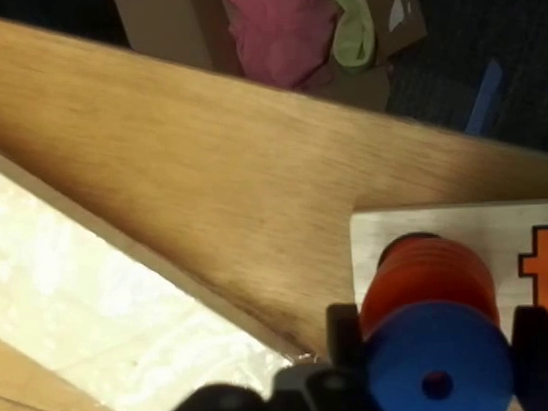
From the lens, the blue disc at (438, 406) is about 15.7cm away.
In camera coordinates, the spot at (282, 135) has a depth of 23.4cm.
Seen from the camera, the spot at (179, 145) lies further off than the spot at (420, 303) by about 8.2cm.
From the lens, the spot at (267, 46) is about 104.9cm away.
